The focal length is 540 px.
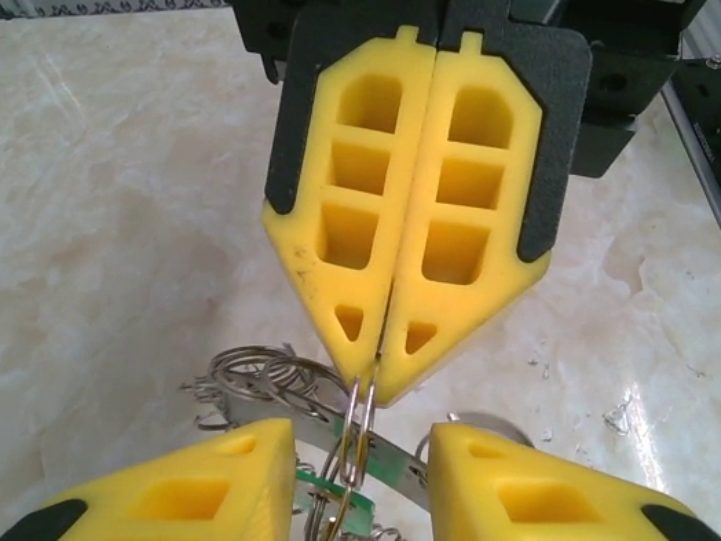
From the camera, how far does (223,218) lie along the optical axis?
42.3 centimetres

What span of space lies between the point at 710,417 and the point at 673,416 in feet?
0.067

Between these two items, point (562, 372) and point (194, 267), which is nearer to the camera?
point (562, 372)

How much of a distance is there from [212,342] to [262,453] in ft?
0.977

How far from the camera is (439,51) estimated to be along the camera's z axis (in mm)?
93

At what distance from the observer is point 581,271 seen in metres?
0.371

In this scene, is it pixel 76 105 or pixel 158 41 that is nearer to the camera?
pixel 76 105

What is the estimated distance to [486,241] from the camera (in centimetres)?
9.3

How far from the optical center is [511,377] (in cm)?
33.3

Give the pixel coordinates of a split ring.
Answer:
[361, 446]

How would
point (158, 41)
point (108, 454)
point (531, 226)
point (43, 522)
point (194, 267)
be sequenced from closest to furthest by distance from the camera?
point (43, 522)
point (531, 226)
point (108, 454)
point (194, 267)
point (158, 41)

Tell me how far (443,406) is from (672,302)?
167 mm

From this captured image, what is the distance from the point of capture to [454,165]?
0.305 feet

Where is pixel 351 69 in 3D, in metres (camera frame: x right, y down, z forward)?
(-0.002, -0.036, 0.094)

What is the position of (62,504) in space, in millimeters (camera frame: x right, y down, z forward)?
(-36, 28, 65)

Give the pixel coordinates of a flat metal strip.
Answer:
(403, 463)

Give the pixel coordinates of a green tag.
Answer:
[347,508]

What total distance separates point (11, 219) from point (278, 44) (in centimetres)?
40.8

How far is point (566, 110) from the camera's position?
9.0 cm

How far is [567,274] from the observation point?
37.0 centimetres
